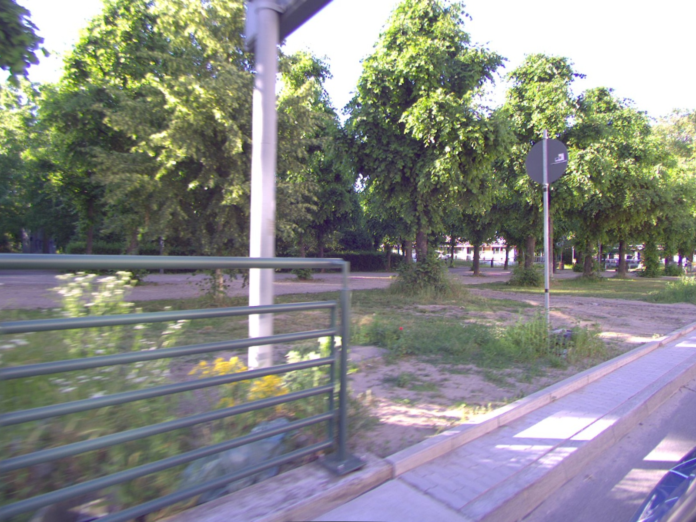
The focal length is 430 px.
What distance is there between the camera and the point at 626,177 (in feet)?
69.3

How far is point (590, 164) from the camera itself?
16724mm

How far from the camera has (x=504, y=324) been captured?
313 inches

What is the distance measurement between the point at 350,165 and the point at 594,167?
31.3ft

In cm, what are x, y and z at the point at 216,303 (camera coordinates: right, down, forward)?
(-292, 92, 949)

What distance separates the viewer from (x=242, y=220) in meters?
10.0

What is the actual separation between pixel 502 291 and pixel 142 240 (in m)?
12.7

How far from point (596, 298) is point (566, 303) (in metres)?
2.99

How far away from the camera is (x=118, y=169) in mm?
8686

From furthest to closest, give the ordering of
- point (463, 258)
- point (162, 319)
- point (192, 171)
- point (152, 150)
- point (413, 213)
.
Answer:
point (463, 258) > point (413, 213) > point (192, 171) > point (152, 150) > point (162, 319)

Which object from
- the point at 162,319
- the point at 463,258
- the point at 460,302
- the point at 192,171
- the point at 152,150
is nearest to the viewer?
the point at 162,319

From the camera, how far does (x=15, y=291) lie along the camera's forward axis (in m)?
11.7

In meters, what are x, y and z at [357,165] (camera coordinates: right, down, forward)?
(0.33, -3.11, 14.66)

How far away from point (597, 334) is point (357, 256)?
99.4 feet

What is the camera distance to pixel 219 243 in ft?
29.7

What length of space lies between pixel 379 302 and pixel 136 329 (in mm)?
6247

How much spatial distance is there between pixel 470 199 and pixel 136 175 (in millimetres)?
10516

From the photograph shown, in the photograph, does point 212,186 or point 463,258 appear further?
point 463,258

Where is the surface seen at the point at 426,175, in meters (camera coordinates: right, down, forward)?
(2.22, -2.35, 12.37)

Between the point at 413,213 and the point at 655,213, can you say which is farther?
the point at 655,213

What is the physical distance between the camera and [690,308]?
12250 mm

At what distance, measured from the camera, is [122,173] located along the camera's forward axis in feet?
25.0

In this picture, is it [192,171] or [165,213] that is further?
[192,171]
